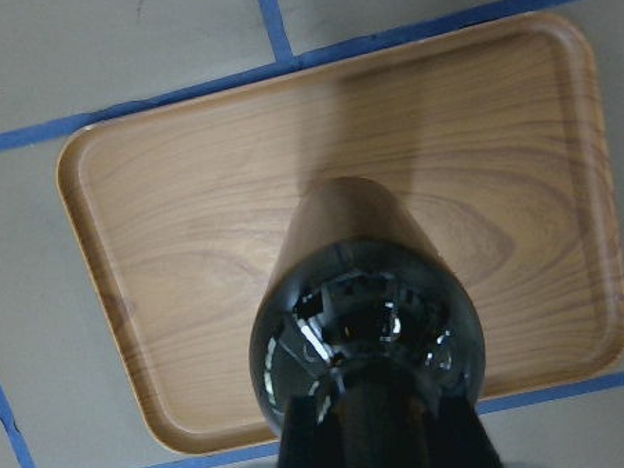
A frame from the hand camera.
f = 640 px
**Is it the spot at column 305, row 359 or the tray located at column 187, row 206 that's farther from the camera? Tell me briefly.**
Probably the tray located at column 187, row 206.

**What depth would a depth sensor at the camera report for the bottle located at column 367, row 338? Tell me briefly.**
Estimated at 17.0 cm.

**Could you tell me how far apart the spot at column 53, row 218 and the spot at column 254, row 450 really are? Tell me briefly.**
The distance is about 19.4 cm.

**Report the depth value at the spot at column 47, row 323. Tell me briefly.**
Maybe 40.2 cm.

